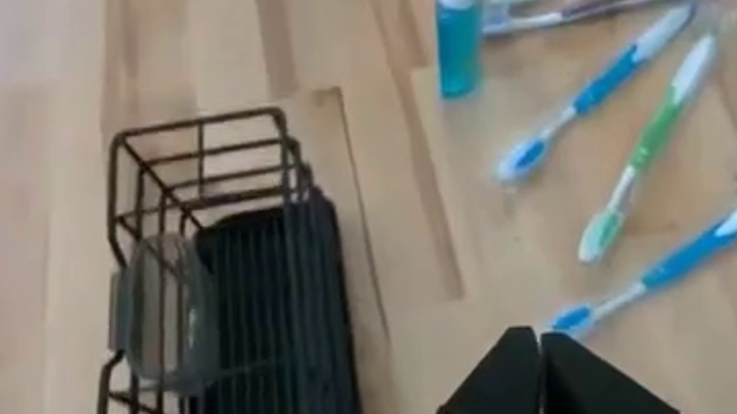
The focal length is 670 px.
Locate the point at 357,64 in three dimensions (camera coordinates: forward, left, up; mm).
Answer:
(502, 6, 104)

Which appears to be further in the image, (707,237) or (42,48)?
(42,48)

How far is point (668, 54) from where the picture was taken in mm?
465

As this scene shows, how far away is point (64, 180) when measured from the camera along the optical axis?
19.35 inches

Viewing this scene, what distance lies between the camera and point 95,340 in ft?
1.39

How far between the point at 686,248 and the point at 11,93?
493 millimetres

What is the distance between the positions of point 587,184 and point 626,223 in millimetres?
37

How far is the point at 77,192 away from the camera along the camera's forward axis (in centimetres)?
48.4

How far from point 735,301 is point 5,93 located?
1.748 feet

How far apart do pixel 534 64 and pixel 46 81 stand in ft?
1.19

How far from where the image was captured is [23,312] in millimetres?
443

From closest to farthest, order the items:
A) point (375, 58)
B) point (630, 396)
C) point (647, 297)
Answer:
point (630, 396) → point (647, 297) → point (375, 58)

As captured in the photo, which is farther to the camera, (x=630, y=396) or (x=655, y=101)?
(x=655, y=101)

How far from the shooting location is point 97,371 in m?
0.41

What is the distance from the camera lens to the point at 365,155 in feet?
1.50

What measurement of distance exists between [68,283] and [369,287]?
19.0cm

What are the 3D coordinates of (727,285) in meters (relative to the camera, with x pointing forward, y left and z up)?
(0.371, -0.216, -0.047)

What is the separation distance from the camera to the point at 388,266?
41.5 centimetres

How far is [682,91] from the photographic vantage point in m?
0.44

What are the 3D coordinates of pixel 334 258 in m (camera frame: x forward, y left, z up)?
(0.394, 0.018, -0.030)

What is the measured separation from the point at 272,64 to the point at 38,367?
0.829ft

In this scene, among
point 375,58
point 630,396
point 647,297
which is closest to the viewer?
point 630,396

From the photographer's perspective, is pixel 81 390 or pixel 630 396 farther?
pixel 81 390
